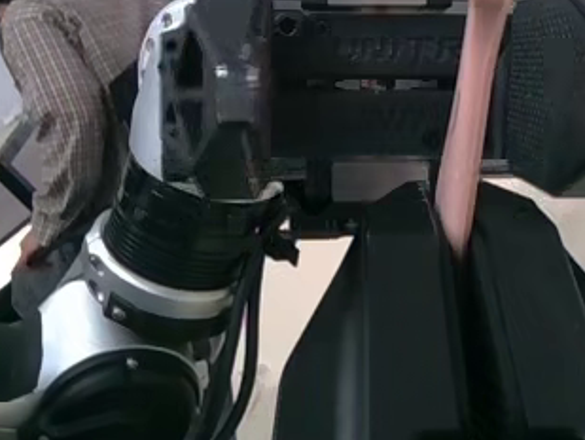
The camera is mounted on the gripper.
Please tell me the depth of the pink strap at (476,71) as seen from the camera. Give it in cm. Roughly 7 cm.
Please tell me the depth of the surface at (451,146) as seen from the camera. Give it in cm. Roughly 8 cm.
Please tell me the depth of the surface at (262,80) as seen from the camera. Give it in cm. Roughly 10 cm.
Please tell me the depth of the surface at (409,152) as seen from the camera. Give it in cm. Roughly 14 cm.
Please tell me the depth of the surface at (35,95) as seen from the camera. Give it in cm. Roughly 113 cm.
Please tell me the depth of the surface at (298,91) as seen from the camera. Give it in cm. Roughly 14 cm.
